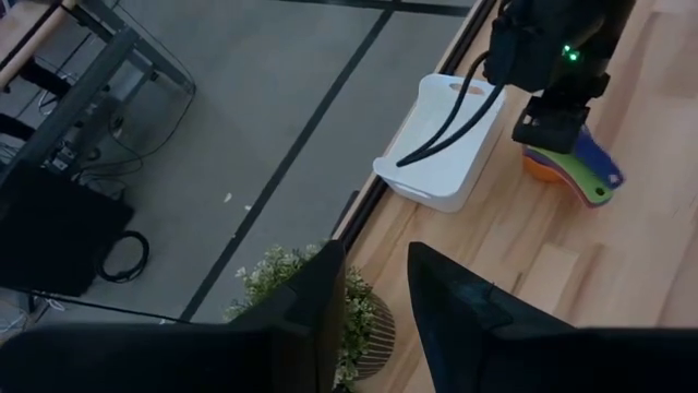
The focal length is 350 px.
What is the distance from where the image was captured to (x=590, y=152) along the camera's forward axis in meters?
0.43

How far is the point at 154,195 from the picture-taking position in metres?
2.25

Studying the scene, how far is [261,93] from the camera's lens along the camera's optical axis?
228.7 centimetres

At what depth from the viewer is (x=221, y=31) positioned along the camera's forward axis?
111.25 inches

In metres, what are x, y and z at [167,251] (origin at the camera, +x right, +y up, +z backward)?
(-1.045, -0.295, -1.997)

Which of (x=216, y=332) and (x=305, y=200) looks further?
(x=305, y=200)

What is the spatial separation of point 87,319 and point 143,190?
824 mm

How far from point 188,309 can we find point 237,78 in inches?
61.84

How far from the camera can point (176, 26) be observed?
10.311ft

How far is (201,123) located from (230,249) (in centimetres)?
103.3

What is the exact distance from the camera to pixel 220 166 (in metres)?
2.14

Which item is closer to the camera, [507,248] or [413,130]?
[507,248]

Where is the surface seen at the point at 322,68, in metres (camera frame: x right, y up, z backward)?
(-0.177, 0.802, -2.154)

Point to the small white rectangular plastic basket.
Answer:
(462,162)

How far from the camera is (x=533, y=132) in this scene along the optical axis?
1.116 ft

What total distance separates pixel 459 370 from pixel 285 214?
175.6cm

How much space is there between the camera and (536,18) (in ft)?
0.84

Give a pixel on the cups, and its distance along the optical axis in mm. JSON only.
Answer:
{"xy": [573, 176], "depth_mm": 432}
